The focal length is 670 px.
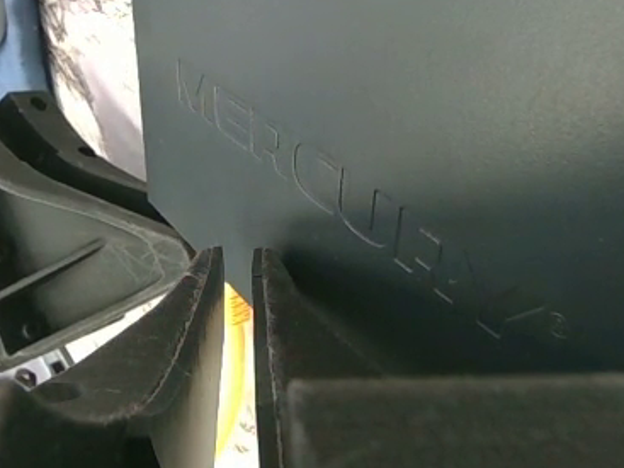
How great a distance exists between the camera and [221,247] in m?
0.168

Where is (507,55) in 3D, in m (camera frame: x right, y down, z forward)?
(0.024, -0.022, 0.083)

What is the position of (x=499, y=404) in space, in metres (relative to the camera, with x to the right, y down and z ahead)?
(0.009, 0.008, 0.035)

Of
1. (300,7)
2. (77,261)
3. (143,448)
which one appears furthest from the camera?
(77,261)

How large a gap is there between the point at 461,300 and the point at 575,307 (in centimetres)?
2.0

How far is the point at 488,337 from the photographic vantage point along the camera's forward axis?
104mm

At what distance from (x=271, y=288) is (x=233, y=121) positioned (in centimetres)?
4.6

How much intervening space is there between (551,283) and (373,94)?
39mm

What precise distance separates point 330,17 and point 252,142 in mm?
41

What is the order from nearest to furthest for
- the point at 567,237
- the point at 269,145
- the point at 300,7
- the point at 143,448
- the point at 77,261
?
the point at 143,448, the point at 567,237, the point at 300,7, the point at 269,145, the point at 77,261

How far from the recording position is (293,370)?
0.270 ft

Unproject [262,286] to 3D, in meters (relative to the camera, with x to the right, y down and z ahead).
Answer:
(-0.009, 0.009, 0.118)

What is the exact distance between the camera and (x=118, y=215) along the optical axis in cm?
21.0

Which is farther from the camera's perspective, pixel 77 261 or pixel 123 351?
pixel 77 261

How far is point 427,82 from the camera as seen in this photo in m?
0.095

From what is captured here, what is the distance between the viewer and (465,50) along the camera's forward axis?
8.8cm

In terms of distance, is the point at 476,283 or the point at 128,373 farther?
the point at 476,283

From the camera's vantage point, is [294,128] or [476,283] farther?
[294,128]

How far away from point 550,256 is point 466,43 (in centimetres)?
3.0

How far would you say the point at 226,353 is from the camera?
259mm

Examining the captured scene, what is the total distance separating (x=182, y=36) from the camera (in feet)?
0.494

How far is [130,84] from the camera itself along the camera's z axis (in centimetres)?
25.3

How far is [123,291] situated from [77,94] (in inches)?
5.58
